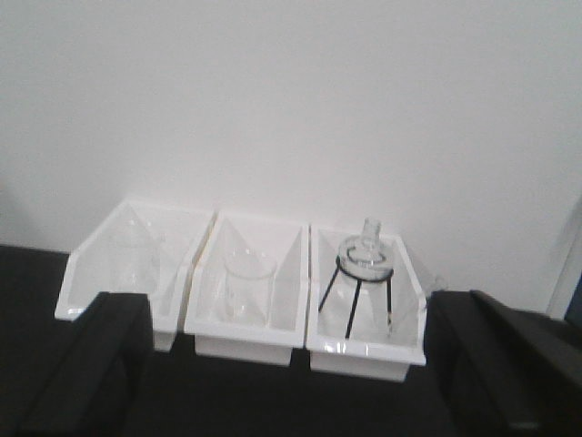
How far into the scene is the surface at (70, 147), counting from the camera in cm?

I'd estimate 73.0 cm.

Tell me how far into the scene the surface at (103, 377) sits, measured from the camera. (Unit: cm)

Approximately 8.3 cm.

How far off is the surface at (142, 42) from whoever took this picture in cm?

66.2 cm.

